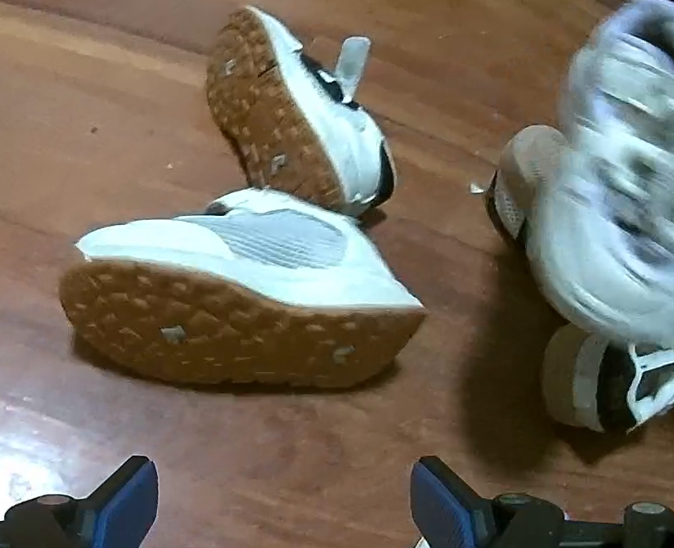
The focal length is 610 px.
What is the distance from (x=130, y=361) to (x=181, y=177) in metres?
0.127

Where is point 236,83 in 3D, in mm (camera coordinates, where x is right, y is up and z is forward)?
(-57, 113, 348)

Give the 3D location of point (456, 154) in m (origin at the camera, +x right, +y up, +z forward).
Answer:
(0.091, 0.090, 0.453)

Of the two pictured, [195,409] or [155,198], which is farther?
[155,198]

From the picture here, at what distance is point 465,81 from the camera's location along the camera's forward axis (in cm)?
52.0

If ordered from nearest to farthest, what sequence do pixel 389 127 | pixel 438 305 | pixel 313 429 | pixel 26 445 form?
pixel 26 445 → pixel 313 429 → pixel 438 305 → pixel 389 127

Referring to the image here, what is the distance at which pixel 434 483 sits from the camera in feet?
0.391

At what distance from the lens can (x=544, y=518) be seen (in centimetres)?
9.1

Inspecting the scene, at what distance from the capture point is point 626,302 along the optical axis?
0.712 feet

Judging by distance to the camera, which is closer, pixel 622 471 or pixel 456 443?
pixel 456 443

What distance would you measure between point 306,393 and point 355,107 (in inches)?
6.38

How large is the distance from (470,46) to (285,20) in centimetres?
19.6

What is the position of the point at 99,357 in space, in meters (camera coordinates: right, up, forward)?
(-0.110, -0.038, 0.268)

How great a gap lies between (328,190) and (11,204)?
0.552ft

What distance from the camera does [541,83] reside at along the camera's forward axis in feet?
1.900

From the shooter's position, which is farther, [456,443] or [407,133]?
[407,133]

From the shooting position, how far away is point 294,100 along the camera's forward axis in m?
0.312

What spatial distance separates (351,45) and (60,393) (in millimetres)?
278

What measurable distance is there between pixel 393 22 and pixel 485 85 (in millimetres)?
101

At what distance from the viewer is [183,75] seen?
0.391 meters

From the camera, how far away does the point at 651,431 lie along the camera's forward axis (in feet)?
1.255

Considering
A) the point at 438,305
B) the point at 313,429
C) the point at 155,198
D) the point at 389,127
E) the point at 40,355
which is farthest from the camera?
the point at 389,127

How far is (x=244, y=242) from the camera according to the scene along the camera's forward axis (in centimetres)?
25.1
